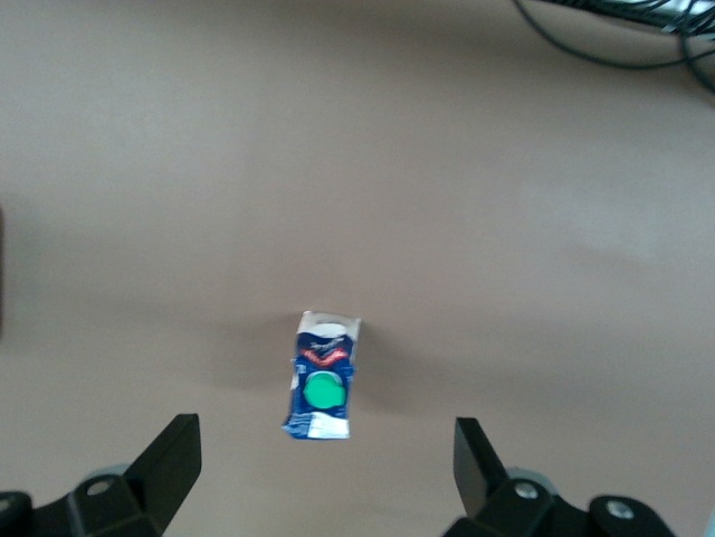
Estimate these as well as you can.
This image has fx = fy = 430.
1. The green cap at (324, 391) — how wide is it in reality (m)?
0.038 m
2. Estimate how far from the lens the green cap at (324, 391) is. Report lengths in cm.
40.0 cm
